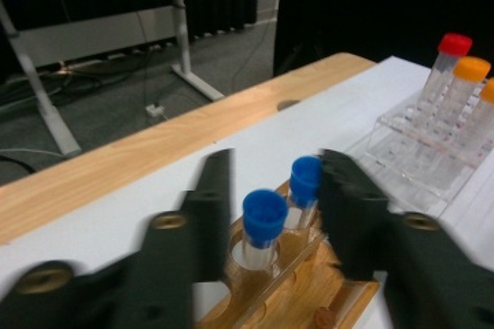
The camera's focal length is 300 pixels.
Q1. In a y-up frame laid over the photo, is the y component of the offset vector from the blue-capped tube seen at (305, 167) toward the red cap seen at (454, 44) negative or positive?
A1. positive

Q2. Suppose a light puff of air blows the blue-capped tube slightly toward the camera's right. Do the blue-capped tube and the red cap seen at (454, 44) end up further apart or closer together?
A2. closer together

Q3. If this photo were flipped horizontally, left to right, would the red cap seen at (454, 44) be on the left or right side of the blue-capped tube?
A3. left

Q4. If a second camera were placed far out along the first camera's view direction, facing back at it, which object would it see as closer, the blue cap seen at (265, 209) or the red cap seen at (454, 44)?
A4. the red cap

Q5. Were the two exactly the same model, which would appear tinier in this gripper's view, the blue cap seen at (265, 209) or the red cap seen at (454, 44)?
A5. the red cap

Q6. With pixel rows counted downward from the top edge, which has the smaller row number, the red cap seen at (454, 44) or the blue-capped tube?
A6. the red cap

